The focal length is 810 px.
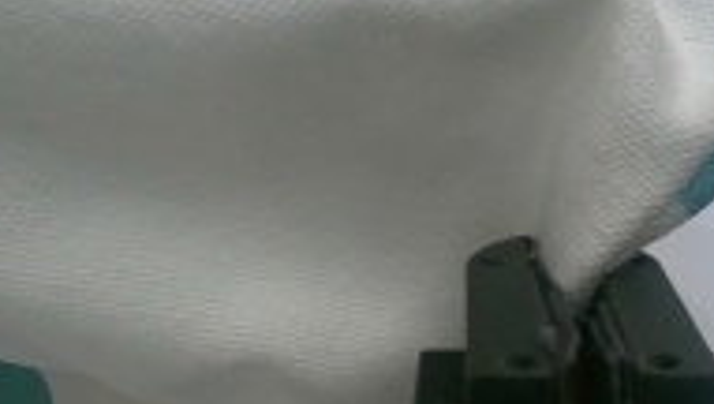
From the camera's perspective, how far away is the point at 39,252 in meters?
0.143

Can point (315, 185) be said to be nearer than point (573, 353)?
No

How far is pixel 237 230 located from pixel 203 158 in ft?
0.050

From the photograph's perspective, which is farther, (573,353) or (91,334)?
(91,334)

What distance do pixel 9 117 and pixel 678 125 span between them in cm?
10.4

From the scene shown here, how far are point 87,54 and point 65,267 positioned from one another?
35 millimetres

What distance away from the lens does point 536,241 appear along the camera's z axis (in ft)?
0.371

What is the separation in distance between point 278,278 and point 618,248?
54 mm

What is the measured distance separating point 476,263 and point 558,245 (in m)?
0.011

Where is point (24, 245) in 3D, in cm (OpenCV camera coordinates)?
(-5.4, 0.8, 14.3)

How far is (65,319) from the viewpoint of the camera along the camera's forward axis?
0.143 m

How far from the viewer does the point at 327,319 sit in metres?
0.122

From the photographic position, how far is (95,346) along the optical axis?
0.471 feet

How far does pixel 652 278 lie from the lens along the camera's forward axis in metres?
0.093

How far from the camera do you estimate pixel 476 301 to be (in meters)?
0.092

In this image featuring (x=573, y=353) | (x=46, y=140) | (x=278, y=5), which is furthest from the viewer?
(x=46, y=140)

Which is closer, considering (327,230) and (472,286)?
(472,286)

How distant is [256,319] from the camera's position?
12.9 cm

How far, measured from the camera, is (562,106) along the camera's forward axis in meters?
0.100

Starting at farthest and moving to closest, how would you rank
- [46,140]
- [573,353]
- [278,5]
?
[46,140] > [278,5] > [573,353]

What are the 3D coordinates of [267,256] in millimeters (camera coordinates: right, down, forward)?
(-13, 9, 131)

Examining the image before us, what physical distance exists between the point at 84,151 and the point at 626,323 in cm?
9.4

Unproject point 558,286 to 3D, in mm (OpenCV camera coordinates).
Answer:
(25, 10, 98)
